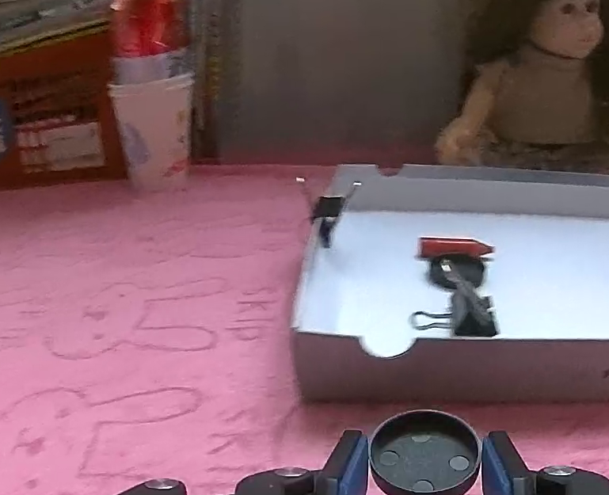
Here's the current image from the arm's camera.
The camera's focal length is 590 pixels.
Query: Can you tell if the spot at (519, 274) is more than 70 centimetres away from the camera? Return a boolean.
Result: false
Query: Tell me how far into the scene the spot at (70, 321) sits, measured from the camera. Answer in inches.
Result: 12.7 inches
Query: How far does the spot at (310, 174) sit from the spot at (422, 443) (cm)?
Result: 38.8 centimetres
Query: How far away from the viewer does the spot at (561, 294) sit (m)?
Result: 0.315 metres
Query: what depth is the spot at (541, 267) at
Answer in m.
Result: 0.346 metres
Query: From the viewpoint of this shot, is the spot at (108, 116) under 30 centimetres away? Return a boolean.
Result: false
